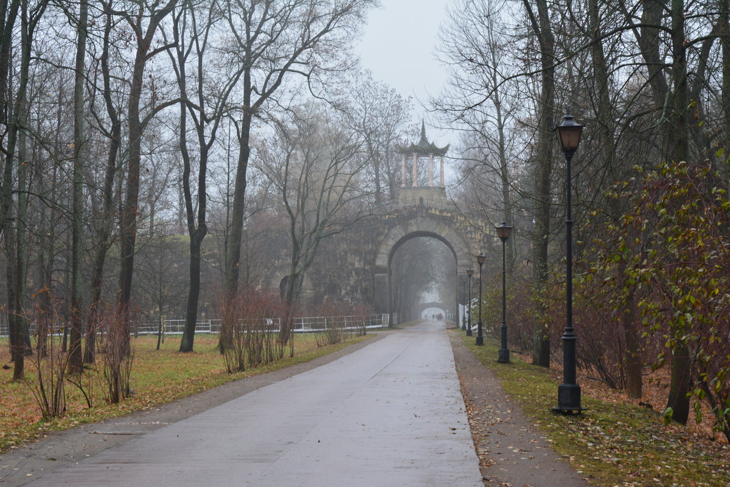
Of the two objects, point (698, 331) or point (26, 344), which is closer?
point (698, 331)

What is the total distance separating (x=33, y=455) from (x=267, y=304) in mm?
11993

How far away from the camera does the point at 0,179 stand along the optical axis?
21.6 meters

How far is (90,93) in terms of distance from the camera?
1581cm

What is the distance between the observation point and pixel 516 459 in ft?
22.6

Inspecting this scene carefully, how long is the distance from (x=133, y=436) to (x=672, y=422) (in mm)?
7747

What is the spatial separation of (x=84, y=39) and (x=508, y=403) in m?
11.9

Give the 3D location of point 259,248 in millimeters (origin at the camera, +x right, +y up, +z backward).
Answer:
(-7647, -331, -52125)

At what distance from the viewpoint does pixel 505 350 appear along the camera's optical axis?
19.6 metres

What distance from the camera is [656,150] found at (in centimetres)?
1418

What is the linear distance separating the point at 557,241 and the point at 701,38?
12.1m

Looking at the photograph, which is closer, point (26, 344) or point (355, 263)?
point (26, 344)

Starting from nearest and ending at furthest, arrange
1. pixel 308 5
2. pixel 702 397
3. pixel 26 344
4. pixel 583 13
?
pixel 702 397 < pixel 583 13 < pixel 26 344 < pixel 308 5

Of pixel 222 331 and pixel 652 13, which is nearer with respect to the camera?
pixel 652 13

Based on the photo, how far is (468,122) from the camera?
18609 millimetres

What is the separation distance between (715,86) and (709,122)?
2609 mm

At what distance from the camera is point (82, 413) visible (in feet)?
34.1

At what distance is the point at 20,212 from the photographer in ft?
48.9

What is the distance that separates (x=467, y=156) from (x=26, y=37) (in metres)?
43.9

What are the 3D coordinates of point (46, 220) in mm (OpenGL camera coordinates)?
(-11489, 823, -25953)

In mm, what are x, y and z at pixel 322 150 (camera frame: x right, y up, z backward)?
(-2126, 4598, -35656)

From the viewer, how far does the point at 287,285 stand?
1355 inches

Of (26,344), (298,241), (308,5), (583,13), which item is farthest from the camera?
(298,241)
